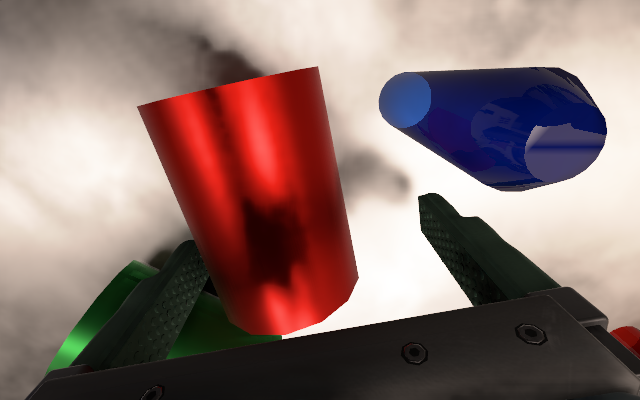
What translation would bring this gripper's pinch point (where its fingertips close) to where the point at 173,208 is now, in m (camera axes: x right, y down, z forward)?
(-0.076, -0.013, 0.013)

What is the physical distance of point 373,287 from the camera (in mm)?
188

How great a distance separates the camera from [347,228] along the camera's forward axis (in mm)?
124

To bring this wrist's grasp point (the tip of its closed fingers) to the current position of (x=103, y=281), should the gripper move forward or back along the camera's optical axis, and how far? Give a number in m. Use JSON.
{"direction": "forward", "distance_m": 0.031}

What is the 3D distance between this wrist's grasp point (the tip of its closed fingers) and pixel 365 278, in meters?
0.057

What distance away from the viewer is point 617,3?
131 millimetres

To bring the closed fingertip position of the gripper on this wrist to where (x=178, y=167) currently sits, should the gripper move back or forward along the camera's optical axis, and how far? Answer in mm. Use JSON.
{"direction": "back", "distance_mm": 58}

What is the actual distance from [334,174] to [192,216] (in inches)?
2.08

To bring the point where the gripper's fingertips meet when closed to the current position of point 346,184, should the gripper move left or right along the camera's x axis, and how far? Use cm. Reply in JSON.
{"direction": "right", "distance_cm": 1.9}

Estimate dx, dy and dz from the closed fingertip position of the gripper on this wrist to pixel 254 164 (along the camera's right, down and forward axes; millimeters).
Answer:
(-15, -28, -62)

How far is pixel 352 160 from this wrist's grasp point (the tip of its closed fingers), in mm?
44

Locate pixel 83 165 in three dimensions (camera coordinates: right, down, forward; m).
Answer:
(-0.122, -0.018, 0.154)

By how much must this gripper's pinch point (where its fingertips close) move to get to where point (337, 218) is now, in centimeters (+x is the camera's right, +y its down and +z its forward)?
(1.2, -1.0, -3.7)

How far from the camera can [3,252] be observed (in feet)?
0.567

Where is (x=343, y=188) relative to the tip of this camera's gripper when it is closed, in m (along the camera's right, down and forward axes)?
(0.018, -0.024, 0.010)

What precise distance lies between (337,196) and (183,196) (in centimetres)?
5.5

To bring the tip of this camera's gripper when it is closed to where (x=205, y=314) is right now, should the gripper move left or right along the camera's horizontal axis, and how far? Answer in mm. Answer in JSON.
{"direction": "left", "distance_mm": 53}

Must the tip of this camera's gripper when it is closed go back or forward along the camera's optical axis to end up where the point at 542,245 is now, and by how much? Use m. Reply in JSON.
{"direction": "forward", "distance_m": 0.027}

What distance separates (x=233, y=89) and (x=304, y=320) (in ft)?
0.278

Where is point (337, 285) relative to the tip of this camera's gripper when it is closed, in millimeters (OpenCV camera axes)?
(12, 17, -33)
